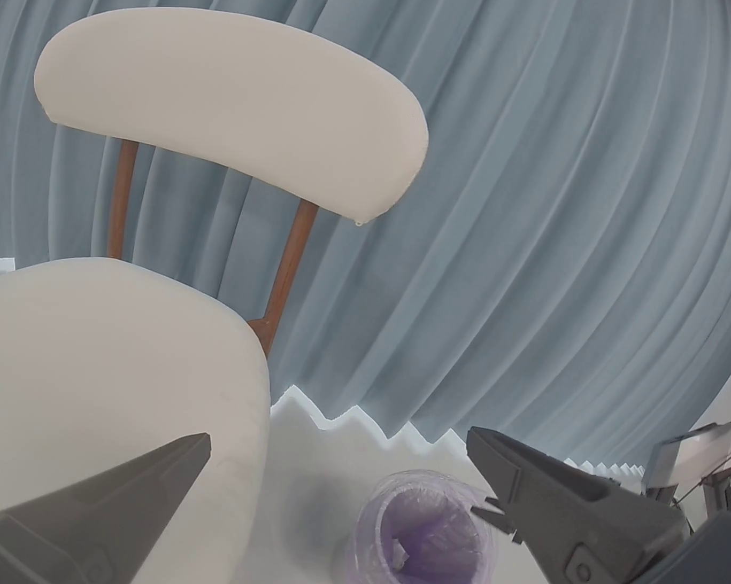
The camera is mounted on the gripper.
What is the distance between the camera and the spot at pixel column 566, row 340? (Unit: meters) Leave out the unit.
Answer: 0.74
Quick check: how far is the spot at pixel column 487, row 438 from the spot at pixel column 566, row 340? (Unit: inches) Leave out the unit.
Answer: 34
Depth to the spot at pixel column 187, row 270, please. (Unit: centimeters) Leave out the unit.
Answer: 60
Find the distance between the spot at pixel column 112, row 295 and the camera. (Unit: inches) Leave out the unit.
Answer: 10
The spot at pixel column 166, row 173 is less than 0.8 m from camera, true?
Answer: yes
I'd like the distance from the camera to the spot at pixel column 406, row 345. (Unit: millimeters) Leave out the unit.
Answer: 762
